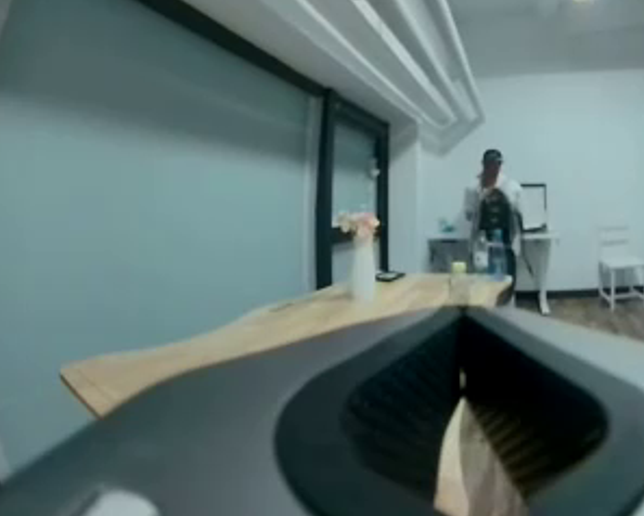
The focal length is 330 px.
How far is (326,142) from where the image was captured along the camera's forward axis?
1.873 metres

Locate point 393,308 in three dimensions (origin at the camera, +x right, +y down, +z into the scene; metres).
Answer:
(0.234, 0.180, 1.151)

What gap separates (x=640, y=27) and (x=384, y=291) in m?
4.051

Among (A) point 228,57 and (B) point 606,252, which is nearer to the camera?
(A) point 228,57

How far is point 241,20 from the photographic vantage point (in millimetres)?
1135

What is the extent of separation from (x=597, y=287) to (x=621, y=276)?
0.914 ft

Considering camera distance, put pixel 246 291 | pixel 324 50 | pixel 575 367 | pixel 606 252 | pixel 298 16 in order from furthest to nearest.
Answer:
pixel 606 252 → pixel 246 291 → pixel 324 50 → pixel 298 16 → pixel 575 367

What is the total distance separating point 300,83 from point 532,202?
231.6 cm

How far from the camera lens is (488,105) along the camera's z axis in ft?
9.684

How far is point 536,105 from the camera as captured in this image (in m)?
2.664

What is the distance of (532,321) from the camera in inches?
3.41

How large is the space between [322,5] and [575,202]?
3.021 metres

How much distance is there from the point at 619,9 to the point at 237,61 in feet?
13.369

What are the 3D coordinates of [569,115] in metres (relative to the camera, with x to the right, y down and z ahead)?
(2.502, -1.382, 2.495)

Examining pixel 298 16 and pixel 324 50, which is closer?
pixel 298 16

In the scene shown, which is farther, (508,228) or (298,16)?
(508,228)

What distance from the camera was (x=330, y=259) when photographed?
2034 millimetres

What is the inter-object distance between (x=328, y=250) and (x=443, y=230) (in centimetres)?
186.2

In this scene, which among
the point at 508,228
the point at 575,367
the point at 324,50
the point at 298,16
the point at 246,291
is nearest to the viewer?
the point at 575,367

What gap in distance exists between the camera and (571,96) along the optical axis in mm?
2439

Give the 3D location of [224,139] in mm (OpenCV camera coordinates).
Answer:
(-445, -483, 1437)

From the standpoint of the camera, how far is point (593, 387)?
51 mm

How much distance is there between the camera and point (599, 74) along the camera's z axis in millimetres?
2211
